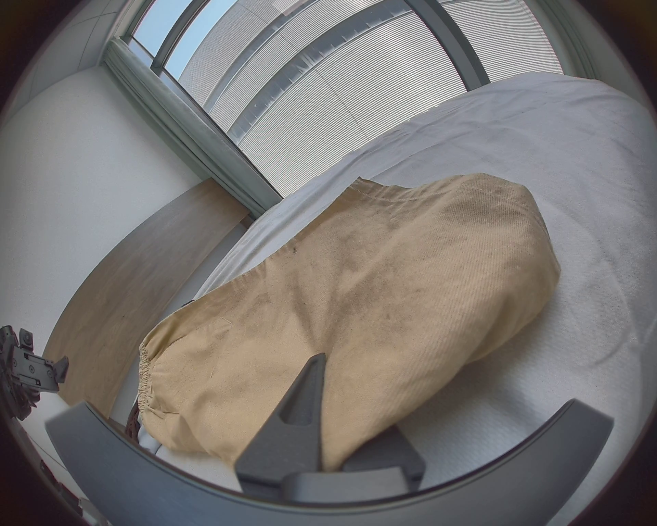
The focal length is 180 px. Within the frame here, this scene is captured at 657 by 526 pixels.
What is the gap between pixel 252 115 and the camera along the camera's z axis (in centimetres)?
84.0

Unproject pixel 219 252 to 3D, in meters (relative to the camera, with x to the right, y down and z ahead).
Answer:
(-0.642, -0.066, 0.953)

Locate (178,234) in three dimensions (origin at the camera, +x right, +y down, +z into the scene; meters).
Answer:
(-0.809, -0.158, 0.779)

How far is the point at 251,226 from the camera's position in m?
1.153

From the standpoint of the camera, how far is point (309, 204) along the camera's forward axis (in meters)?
0.440

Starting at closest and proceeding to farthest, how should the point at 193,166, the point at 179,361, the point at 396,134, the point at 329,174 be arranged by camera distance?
the point at 179,361
the point at 396,134
the point at 329,174
the point at 193,166

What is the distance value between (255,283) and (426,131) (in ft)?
1.507

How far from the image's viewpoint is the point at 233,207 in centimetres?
111.7

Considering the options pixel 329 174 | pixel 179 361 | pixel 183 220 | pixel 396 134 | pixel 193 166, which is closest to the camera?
pixel 179 361

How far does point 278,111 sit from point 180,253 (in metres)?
0.958

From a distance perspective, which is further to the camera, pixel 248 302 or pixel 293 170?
pixel 293 170

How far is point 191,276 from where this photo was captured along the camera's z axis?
77.6 centimetres

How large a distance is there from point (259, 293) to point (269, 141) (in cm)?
112.3

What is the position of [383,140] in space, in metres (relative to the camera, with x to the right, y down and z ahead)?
(0.195, -0.433, 0.534)

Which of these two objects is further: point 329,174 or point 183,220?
point 183,220

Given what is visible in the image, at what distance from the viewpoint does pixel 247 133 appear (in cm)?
91.6

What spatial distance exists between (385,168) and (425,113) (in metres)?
0.561

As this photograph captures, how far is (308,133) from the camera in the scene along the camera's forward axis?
0.881 metres

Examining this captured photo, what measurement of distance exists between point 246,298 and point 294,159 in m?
1.055

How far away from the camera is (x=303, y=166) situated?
1.022 meters

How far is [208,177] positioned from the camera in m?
1.023

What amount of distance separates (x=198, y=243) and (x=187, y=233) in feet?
0.303

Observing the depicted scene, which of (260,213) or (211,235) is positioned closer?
(211,235)
